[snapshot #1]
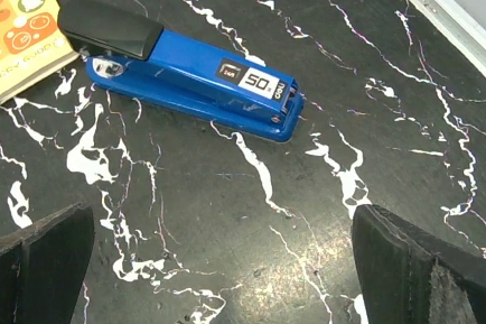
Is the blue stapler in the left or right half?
left
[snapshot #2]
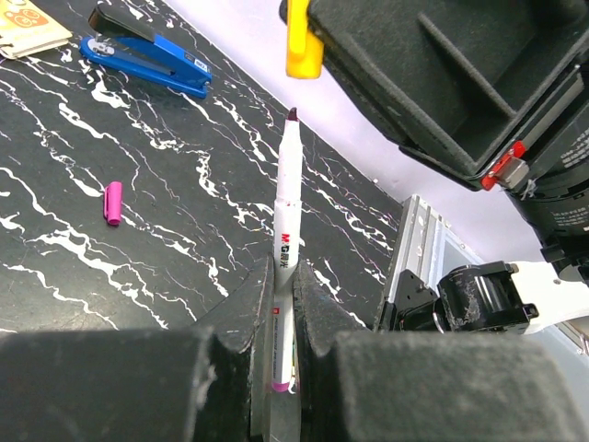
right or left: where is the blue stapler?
left
